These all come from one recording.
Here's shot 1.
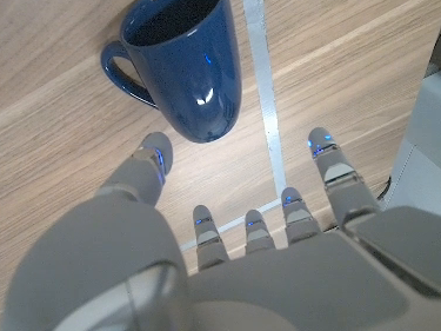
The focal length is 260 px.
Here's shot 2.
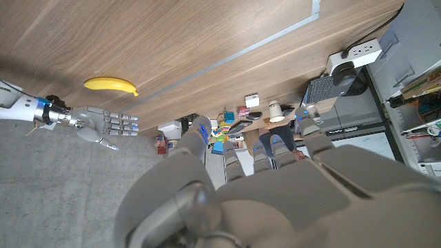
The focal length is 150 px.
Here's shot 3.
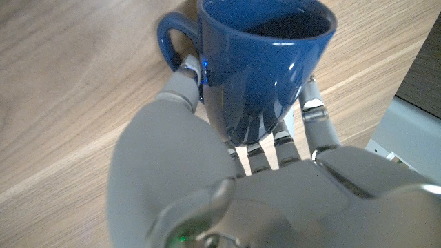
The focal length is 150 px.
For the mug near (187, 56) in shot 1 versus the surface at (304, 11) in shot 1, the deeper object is the surface at (304, 11) in shot 1.
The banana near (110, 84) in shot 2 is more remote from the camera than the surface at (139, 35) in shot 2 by 12.8 cm.
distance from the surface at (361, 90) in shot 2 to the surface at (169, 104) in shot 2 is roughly 239.9 cm
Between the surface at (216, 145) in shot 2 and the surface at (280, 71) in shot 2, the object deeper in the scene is the surface at (216, 145) in shot 2.
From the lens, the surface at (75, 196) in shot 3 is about 22.7 cm away.
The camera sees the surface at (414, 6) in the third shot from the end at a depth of 33.2 cm.
